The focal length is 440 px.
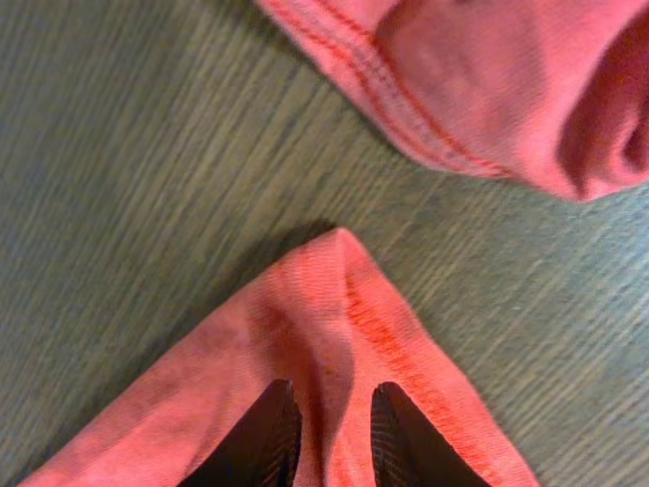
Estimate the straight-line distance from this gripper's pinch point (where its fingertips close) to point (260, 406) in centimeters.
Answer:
2.2

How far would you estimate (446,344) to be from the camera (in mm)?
108

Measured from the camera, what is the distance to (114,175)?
0.120 m

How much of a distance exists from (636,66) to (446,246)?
5.0cm

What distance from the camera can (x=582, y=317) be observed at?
3.93 inches

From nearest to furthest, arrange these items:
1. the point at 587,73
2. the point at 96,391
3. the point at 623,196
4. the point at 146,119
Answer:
the point at 587,73 → the point at 623,196 → the point at 146,119 → the point at 96,391

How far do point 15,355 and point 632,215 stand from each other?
0.584ft

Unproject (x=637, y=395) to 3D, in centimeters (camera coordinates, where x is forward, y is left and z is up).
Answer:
(10.0, -7.3, -3.6)

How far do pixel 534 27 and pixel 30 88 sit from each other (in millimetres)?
126

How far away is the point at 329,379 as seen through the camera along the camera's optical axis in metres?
0.110

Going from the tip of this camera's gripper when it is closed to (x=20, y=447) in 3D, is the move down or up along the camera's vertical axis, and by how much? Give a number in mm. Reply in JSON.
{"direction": "down", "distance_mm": 35}

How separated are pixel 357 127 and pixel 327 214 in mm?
22

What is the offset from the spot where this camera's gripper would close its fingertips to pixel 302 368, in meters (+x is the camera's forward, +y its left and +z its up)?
(0.018, 0.007, 0.003)

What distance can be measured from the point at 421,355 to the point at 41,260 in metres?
0.113

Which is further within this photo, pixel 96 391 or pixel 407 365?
pixel 96 391

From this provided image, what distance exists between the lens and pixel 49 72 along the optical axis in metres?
0.118

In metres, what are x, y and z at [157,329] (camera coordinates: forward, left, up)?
(0.127, 0.048, -0.025)

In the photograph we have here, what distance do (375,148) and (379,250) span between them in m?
0.025

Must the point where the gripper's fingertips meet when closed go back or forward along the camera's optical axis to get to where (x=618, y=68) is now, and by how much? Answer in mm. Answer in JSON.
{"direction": "back", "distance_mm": 23}

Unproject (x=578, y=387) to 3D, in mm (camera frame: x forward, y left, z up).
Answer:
(103, -61, -34)

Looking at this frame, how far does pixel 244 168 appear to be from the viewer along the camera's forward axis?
0.365 ft

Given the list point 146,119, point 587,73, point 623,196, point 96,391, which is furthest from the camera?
point 96,391

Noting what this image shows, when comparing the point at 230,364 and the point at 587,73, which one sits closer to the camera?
the point at 587,73

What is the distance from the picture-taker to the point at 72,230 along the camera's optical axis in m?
0.127

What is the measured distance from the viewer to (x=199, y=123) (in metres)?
0.111

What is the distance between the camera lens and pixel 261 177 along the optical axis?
0.111 metres

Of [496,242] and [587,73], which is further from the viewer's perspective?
[496,242]
